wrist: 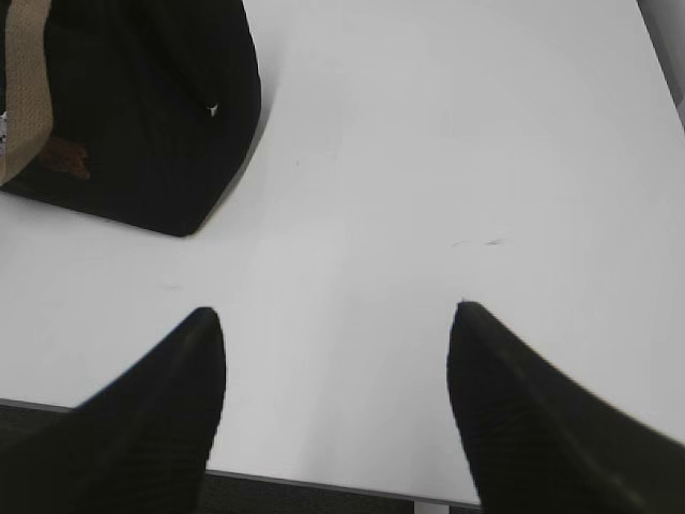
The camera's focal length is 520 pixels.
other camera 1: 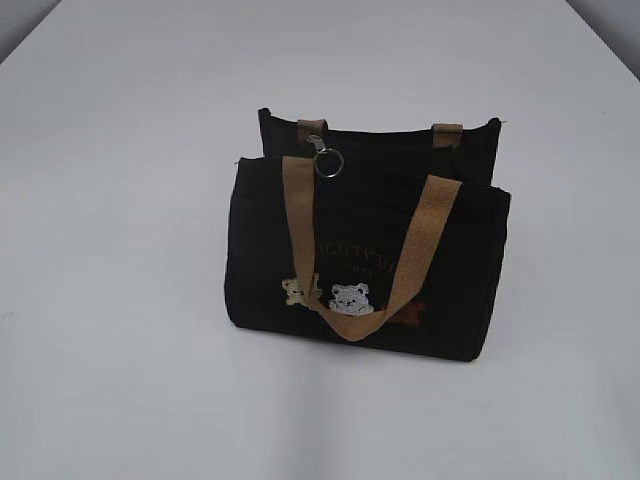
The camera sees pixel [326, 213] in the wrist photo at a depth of 405 millimetres.
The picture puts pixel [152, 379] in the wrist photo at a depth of 86 millimetres.
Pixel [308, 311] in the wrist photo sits 363 millimetres from the camera.
